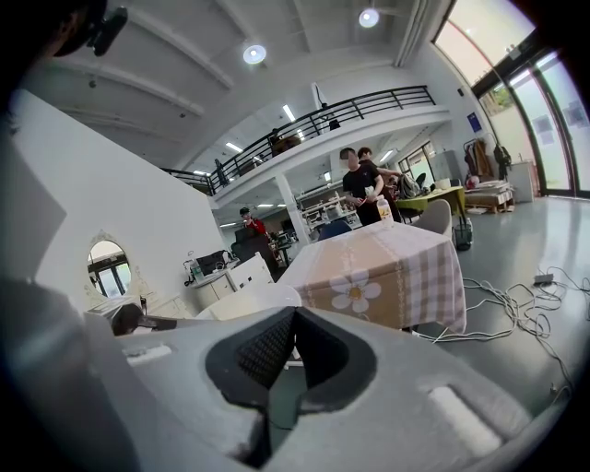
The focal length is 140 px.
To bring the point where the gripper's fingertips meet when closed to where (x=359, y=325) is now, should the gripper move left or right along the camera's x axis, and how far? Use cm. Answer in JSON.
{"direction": "right", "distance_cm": 4.3}

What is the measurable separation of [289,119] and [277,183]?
2678 millimetres

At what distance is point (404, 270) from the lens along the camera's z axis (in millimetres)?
368

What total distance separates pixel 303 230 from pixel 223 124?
156.25 inches

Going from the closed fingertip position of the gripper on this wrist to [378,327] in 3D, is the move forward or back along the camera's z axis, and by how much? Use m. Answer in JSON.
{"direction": "back", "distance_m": 0.043}

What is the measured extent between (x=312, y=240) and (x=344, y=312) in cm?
330.2

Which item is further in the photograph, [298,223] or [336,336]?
[298,223]

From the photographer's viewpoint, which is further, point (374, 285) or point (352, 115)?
point (352, 115)

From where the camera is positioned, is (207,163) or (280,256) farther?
(207,163)

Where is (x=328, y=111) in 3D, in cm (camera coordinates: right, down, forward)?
(86.6, -333.1, 291.9)

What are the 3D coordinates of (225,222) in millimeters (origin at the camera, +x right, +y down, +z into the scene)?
(-2530, -490, 4671)

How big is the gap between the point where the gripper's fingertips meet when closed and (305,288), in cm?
38.5

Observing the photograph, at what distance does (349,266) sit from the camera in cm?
46.9

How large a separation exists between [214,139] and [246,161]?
145.0 cm

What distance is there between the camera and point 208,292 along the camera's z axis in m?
1.231

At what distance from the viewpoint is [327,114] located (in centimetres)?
287.5

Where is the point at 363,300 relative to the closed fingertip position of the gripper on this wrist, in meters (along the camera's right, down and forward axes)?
(0.235, 0.162, 0.313)

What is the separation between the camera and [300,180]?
4582mm

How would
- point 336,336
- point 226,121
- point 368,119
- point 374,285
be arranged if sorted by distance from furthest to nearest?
point 226,121, point 368,119, point 374,285, point 336,336

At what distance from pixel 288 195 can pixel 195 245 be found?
2.416m

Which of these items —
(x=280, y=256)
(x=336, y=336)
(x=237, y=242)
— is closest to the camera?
(x=336, y=336)

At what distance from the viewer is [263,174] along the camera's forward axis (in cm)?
342.3

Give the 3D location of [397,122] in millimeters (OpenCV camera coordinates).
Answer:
(2480, -2788, 2369)

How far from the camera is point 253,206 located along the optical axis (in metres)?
4.946

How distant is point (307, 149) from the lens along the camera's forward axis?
10.033 feet

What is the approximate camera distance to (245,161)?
3.610 meters

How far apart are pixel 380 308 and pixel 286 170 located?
11.477 feet
